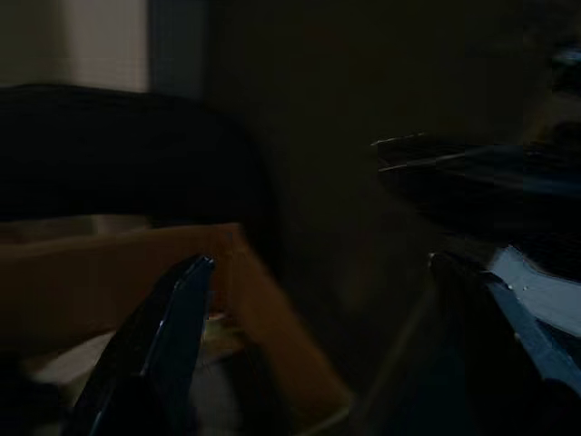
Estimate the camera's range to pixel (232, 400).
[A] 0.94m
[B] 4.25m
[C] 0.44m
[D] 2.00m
[C] 0.44m
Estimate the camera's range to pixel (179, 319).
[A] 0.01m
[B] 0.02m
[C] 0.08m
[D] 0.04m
[C] 0.08m
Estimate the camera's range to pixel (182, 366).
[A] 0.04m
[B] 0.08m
[B] 0.08m
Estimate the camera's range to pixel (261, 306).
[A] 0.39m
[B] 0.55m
[B] 0.55m
